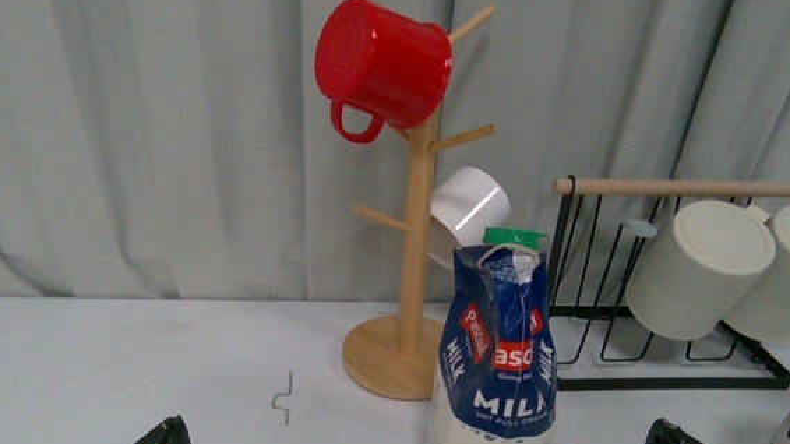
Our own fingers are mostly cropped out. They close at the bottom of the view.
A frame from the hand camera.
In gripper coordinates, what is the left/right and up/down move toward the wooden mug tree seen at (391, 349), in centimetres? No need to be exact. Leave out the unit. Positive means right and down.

[3, 23]

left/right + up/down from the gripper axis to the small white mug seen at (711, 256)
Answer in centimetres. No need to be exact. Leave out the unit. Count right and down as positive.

[26, 11]

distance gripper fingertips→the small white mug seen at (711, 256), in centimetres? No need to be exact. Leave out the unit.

41

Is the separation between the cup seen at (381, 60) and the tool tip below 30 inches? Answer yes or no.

Yes

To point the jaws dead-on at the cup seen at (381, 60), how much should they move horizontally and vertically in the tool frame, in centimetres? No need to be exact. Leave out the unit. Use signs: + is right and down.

[1, -3]

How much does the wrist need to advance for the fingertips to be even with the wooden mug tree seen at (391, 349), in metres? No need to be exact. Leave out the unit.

0.36

